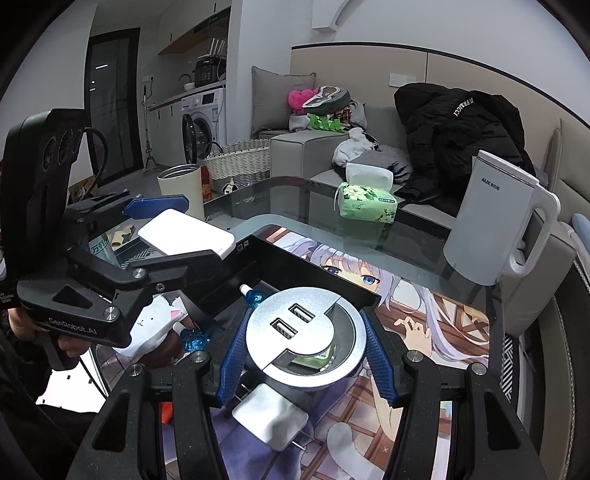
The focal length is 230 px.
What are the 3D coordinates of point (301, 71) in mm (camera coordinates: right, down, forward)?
(28, -1319, 1429)

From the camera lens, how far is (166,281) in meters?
0.10

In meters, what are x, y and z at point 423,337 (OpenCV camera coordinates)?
(0.161, 0.121, 0.237)

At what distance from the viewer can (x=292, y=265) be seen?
266 mm

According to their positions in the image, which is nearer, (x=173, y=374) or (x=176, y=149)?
(x=173, y=374)

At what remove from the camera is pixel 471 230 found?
31.8 cm

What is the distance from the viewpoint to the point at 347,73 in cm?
124.1

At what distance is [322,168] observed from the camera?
1.08m

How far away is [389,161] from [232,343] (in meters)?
1.12

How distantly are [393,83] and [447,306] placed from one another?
4.683ft

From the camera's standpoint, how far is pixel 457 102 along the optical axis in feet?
2.27

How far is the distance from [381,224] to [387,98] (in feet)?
3.88

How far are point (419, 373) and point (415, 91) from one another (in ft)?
4.23

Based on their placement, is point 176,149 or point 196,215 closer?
point 196,215

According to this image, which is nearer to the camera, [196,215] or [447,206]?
[196,215]

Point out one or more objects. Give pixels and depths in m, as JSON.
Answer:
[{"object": "black tray", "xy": [318, 276], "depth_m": 0.245}, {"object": "round USB hub", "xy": [303, 334], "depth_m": 0.100}]

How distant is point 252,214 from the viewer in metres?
0.50

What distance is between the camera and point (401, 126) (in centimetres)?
111.2
